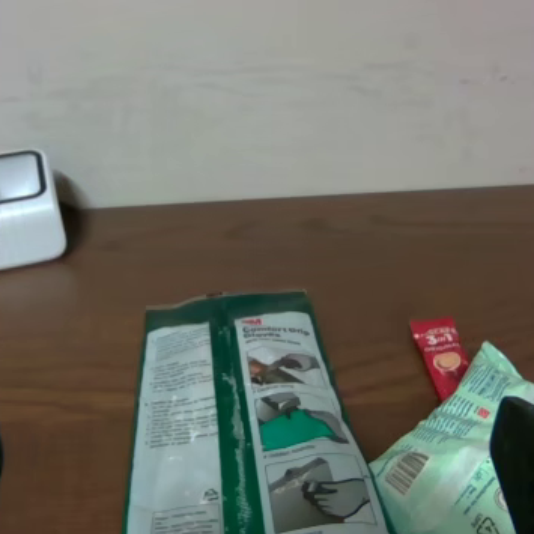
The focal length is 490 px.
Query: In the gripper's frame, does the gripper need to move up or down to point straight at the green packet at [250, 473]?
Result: Down.
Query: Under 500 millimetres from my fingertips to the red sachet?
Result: Yes.
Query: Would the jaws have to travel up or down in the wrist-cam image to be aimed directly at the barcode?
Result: Down.
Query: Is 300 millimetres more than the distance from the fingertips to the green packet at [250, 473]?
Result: Yes.
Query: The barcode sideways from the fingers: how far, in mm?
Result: Right by 92 millimetres.
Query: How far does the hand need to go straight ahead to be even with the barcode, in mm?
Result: 123 millimetres.
